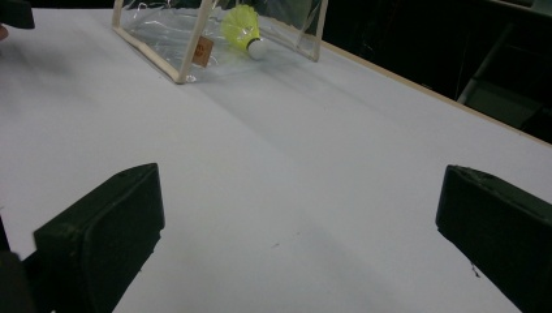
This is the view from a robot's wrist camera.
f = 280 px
Compare the surface at (x=281, y=200) with the surface at (x=181, y=136): which one is closer to the camera? the surface at (x=281, y=200)
From the camera, how far is the surface at (x=400, y=260)? [mm] No need to be exact. about 192 millimetres
Estimate the true distance between the surface at (x=413, y=283) and the surface at (x=136, y=65). [mm] No need to be exact. about 368 millimetres
Between the surface at (x=38, y=88) and the surface at (x=181, y=136), what's the distance? [mm] No need to be exact. about 159 millimetres
Is the surface at (x=413, y=283) nearer the camera than the surface at (x=38, y=88) is? yes
